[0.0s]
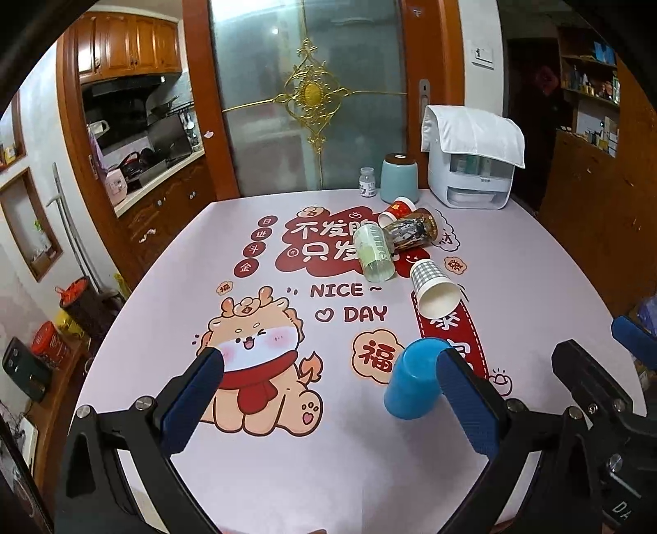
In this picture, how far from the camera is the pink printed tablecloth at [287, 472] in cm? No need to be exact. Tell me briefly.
Roughly 23 centimeters.
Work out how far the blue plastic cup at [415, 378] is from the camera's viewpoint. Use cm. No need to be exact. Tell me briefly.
21 centimeters or so.
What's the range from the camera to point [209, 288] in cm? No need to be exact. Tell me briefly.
48 centimeters or so.
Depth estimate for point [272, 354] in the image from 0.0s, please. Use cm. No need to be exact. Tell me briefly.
That's 36 centimeters.
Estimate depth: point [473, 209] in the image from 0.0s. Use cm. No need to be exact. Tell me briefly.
66 centimeters, roughly.
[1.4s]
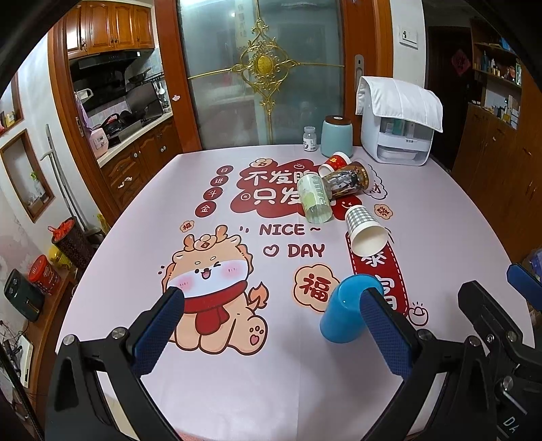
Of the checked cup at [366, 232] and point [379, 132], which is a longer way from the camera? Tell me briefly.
It would be point [379, 132].
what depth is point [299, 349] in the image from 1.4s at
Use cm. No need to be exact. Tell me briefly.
26 centimeters.
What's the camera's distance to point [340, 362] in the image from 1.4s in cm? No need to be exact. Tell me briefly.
It's roughly 24 centimeters from the lens.
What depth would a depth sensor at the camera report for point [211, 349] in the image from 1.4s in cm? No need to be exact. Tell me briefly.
Its depth is about 27 centimeters.
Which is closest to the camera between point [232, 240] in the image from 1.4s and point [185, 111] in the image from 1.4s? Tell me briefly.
Point [232, 240] in the image from 1.4s is closer.
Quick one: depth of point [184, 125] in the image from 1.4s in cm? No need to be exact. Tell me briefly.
Depth: 74 centimeters.
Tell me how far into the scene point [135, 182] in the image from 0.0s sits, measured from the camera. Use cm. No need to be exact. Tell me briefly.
Maybe 125 centimeters.
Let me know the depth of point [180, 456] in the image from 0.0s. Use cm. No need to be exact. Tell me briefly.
It's about 23 centimeters away.
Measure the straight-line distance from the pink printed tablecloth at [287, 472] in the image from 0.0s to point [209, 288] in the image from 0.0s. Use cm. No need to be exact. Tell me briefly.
Looks like 38 centimeters.
